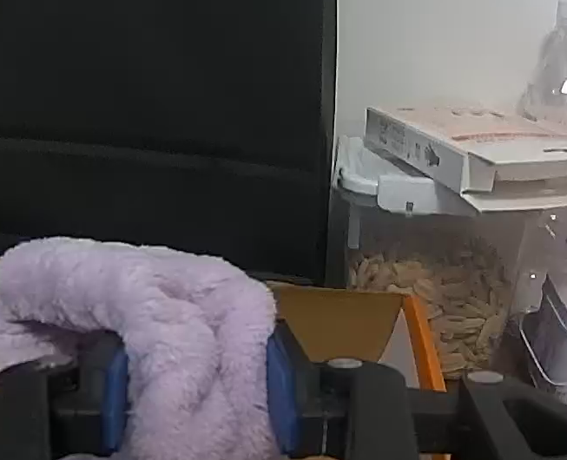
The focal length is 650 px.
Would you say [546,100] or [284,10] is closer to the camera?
[284,10]

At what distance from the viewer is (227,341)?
12.8 cm

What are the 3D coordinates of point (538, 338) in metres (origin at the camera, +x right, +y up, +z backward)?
(0.158, -0.068, -0.373)

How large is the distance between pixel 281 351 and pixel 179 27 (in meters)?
0.253

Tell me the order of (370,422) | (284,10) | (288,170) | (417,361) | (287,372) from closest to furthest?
(370,422) < (287,372) < (417,361) < (284,10) < (288,170)

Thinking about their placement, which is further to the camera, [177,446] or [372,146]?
[372,146]

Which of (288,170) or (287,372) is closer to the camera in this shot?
(287,372)

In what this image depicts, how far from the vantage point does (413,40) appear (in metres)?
0.423

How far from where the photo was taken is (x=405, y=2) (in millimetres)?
415

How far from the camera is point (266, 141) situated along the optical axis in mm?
339

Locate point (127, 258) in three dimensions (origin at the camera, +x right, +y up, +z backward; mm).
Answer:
(-34, -6, -138)

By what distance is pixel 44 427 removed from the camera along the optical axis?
7.6cm

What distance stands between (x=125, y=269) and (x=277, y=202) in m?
0.219

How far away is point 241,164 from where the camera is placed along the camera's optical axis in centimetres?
34.6

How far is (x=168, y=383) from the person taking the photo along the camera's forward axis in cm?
11.6

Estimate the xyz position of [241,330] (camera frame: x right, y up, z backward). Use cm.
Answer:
(-0.8, -2.0, -13.0)

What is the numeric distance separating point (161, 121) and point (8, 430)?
0.956ft

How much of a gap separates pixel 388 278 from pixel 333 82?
0.370 ft

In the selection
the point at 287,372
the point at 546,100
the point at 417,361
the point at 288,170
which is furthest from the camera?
the point at 546,100

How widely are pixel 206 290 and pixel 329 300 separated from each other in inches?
7.89

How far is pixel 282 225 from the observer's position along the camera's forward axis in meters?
0.352

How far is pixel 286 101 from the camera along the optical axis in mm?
329
